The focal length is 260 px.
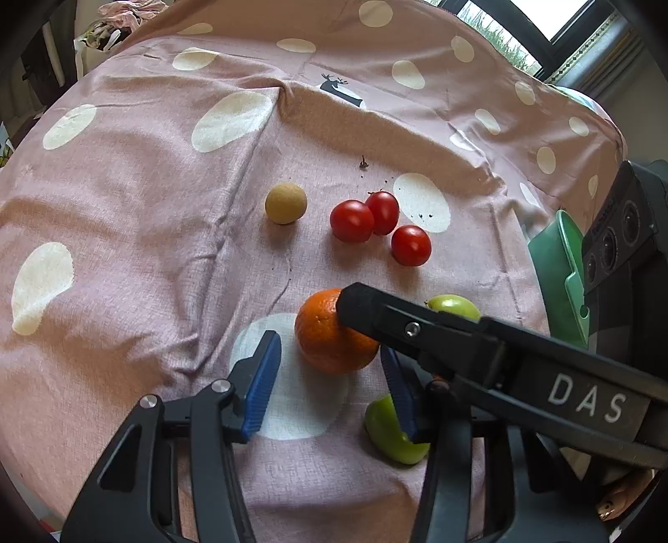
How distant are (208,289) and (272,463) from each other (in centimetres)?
8.0

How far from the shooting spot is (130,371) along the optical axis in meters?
0.076

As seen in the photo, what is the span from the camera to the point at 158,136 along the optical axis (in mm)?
145

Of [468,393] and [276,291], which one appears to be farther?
[276,291]

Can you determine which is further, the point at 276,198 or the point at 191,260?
the point at 276,198

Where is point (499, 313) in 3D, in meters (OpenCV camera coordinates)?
(0.143, 0.035, 0.187)

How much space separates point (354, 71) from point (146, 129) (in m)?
0.308

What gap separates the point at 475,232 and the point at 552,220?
1.254 feet

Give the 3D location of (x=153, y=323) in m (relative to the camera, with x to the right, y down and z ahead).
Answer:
(-0.074, 0.020, 0.084)

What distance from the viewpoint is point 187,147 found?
0.485ft

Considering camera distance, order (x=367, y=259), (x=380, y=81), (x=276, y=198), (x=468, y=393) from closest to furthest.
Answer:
1. (x=468, y=393)
2. (x=276, y=198)
3. (x=367, y=259)
4. (x=380, y=81)

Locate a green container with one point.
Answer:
[560,276]

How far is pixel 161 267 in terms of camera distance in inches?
4.15

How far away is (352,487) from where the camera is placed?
0.081m

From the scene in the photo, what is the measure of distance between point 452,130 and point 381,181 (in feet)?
0.741

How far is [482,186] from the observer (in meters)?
0.252

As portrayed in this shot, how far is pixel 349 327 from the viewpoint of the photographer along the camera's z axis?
9.9 centimetres

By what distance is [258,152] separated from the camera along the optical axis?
0.154 meters
